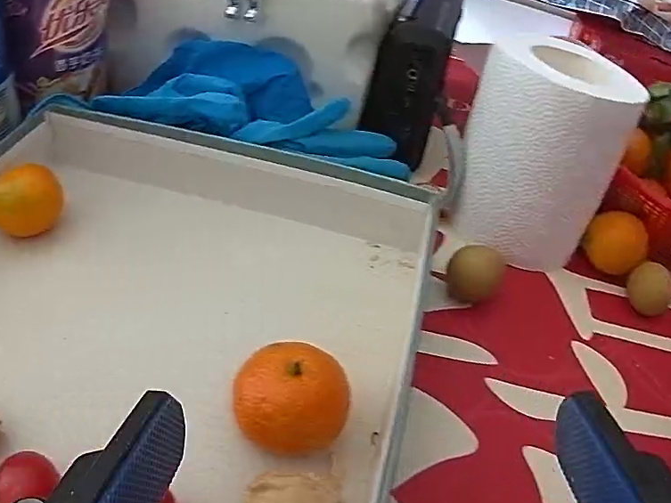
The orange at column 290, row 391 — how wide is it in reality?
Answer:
Around 1.4 in
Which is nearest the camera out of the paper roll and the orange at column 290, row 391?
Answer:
The orange
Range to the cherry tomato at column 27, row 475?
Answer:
Around 4.9 in
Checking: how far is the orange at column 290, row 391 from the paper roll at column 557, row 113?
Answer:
Around 6.1 in
